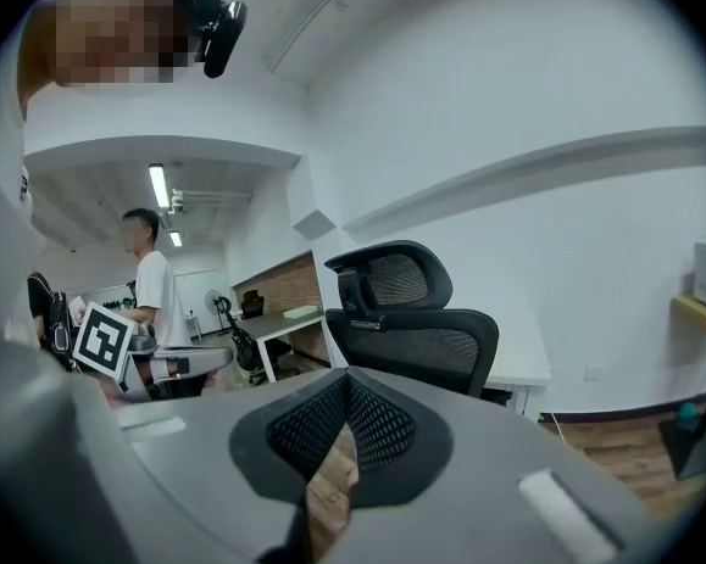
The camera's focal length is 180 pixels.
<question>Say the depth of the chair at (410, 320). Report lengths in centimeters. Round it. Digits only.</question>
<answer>37</answer>
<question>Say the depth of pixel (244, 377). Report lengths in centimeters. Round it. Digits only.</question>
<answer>213</answer>
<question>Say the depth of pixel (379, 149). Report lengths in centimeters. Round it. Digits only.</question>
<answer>104</answer>
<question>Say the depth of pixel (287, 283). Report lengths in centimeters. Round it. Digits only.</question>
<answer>245</answer>
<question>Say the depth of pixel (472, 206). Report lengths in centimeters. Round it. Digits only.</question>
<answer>87</answer>
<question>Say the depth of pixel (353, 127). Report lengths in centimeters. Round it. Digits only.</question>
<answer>112</answer>
